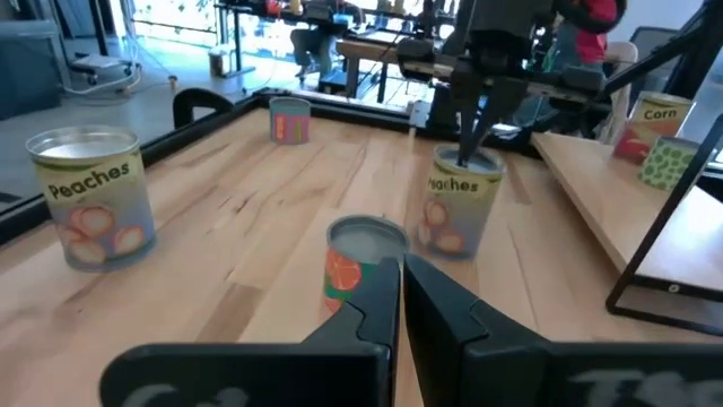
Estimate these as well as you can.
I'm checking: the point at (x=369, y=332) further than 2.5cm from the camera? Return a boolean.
True

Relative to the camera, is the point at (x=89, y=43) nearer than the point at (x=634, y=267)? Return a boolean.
False

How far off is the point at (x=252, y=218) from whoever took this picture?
38.8cm

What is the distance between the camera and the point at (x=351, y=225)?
30.3cm

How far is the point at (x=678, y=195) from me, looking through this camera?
26.8cm

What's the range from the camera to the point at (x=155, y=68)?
413.3cm

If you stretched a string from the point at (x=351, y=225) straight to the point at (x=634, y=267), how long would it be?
23.9cm

